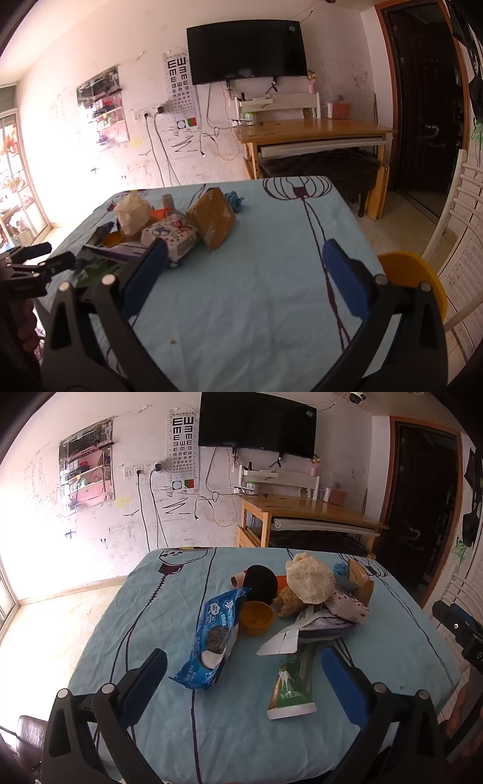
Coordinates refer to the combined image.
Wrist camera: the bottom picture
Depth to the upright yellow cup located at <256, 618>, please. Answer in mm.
221 mm
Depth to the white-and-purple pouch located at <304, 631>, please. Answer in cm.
14.5 cm
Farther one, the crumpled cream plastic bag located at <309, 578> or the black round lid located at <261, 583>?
The black round lid
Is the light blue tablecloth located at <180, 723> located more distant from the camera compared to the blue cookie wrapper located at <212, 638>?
No
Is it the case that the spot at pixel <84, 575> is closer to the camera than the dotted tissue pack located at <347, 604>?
No
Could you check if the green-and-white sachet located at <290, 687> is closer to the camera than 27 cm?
Yes
